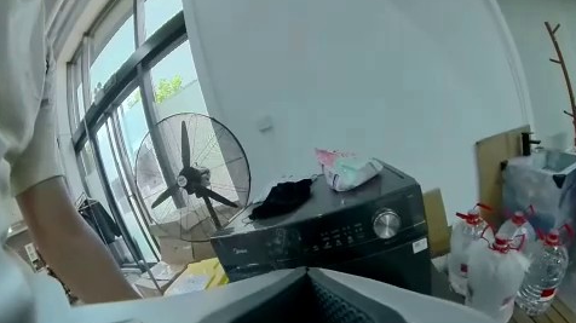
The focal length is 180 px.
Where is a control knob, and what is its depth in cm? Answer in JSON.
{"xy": [386, 224], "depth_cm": 37.9}
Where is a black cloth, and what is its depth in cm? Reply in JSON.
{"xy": [284, 197], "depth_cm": 58.6}
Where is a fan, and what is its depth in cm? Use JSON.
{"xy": [193, 173], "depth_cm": 92.5}
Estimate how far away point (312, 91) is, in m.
1.024
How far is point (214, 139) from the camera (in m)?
1.067
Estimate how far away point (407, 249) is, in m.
0.392
